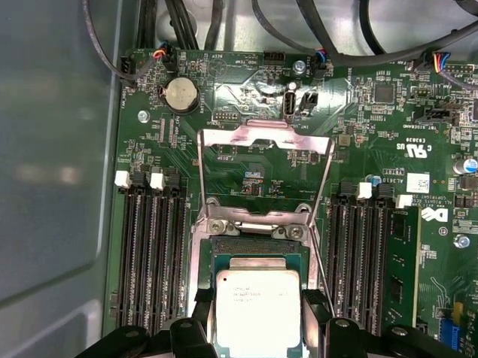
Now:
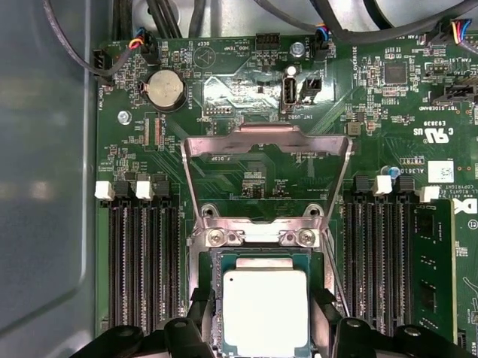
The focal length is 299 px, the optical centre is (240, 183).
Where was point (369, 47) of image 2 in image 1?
[363, 69]
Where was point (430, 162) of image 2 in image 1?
[409, 174]
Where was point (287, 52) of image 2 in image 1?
[290, 68]
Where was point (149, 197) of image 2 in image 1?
[161, 187]
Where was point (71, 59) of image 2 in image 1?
[102, 64]
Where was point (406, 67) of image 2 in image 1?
[394, 89]
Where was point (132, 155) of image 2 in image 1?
[147, 150]
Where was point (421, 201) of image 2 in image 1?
[397, 206]
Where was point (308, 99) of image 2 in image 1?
[305, 111]
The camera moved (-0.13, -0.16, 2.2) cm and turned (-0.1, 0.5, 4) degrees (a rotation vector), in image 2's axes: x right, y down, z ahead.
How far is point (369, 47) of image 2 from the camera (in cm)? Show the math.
Match in image 1: (363, 69)
Lens distortion: small
Corrected for the turn = (363, 69) rotated by (0.1, -0.5, -4) degrees = (352, 61)
Disparity in x = 352 - 369 = -17 px
Pixels from centre = 352 - 240 = 112 px
Depth = (focal length × move right - pixels from centre × move ahead) / disparity = (299 × (-0.13) - 112 × 2.2) / (-17) = (-38.87 - 246.4) / (-17) = -285.27 / (-17) = 16.8 cm
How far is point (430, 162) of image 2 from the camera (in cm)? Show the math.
Match in image 1: (409, 174)
Lens distortion: small
Corrected for the turn = (409, 174) rotated by (0.1, -0.5, -4) degrees = (405, 162)
Disparity in x = 405 - 430 = -25 px
Pixels from centre = 405 - 240 = 165 px
Depth = (focal length × move right - pixels from centre × move ahead) / disparity = (299 × (-0.13) - 165 × 2.2) / (-25) = (-38.87 - 363) / (-25) = -401.87 / (-25) = 16.1 cm
